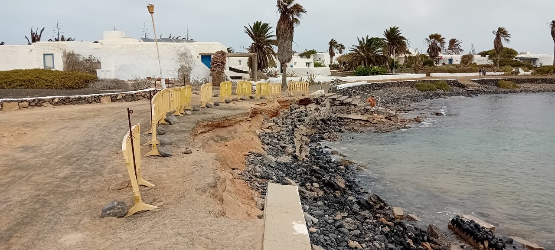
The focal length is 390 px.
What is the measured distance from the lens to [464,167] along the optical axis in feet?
46.4

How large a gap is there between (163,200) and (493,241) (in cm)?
606

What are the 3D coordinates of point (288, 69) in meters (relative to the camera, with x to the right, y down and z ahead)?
(1.39, -6.94, 49.34)

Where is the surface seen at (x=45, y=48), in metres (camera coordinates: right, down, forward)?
(-15.57, -5.11, 26.42)

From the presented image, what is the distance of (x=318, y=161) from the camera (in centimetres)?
1308

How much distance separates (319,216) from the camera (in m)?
7.35

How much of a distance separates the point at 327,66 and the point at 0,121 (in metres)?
59.5

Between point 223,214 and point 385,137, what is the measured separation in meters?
15.6

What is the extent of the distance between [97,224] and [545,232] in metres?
8.85

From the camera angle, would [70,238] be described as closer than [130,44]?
Yes

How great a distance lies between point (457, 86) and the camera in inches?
1927

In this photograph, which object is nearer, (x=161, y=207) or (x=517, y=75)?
(x=161, y=207)

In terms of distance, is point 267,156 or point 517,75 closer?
point 267,156

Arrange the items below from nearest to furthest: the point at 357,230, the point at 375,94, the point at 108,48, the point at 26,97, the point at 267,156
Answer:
the point at 357,230
the point at 267,156
the point at 26,97
the point at 108,48
the point at 375,94

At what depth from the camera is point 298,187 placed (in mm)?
9117

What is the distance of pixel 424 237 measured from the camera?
762cm

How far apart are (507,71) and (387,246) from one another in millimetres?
64932

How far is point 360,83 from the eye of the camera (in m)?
37.0

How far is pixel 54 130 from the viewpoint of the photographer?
33.2 ft

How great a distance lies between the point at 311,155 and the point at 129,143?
9.39 metres

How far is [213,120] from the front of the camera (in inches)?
484

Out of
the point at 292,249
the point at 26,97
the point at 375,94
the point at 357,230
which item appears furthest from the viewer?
the point at 375,94

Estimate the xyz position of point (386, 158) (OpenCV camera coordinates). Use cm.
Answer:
(425, 129, 1527)
